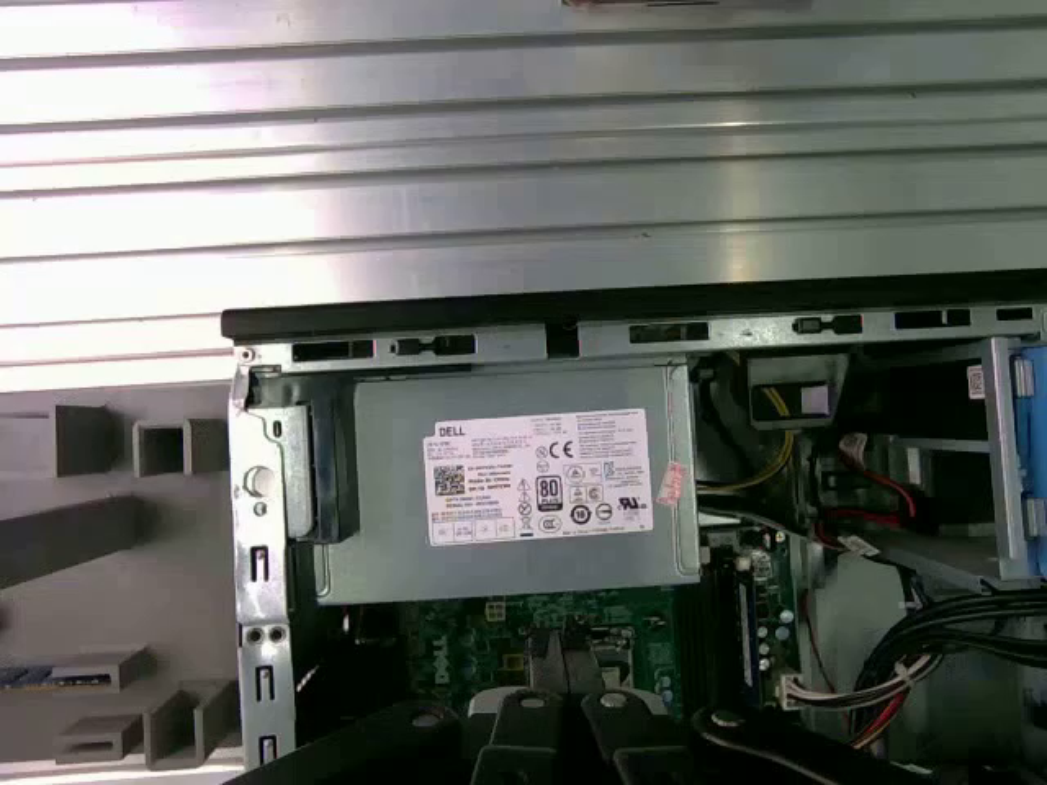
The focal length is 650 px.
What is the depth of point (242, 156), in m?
0.269
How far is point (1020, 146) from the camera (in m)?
0.271
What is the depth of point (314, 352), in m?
0.216
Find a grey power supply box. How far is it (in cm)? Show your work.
Pixel: (514, 481)
Edges: (358, 490), (691, 469)
Size in the image = sqrt((691 - 358)**2 + (490 - 469)**2) = 334 px
True size ~ 11.7 cm
Distance from the camera = focal length * true size / size in the image = 650 * 11.7 / 334 = 22.8 cm
